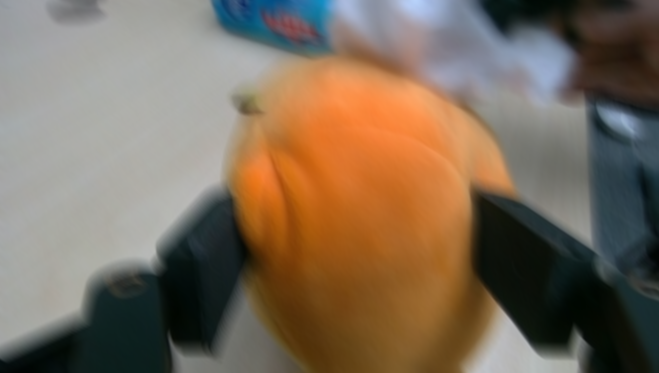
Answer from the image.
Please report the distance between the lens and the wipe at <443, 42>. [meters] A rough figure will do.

About 0.10 metres.

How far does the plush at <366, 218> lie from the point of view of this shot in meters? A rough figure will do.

It's roughly 0.08 metres from the lens.

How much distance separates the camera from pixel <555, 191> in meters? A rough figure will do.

0.23 metres.

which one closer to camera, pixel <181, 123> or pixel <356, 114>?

Pixel <356, 114> is closer.

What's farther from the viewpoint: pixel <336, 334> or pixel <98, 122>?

Looks like pixel <98, 122>.

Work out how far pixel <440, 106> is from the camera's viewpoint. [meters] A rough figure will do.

Roughly 0.10 metres from the viewpoint.

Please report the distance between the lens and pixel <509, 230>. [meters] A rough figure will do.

About 0.08 metres from the camera.

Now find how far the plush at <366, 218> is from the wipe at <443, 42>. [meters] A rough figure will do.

Estimated: 0.06 metres.

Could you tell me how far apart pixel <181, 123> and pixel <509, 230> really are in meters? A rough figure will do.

Approximately 0.24 metres.

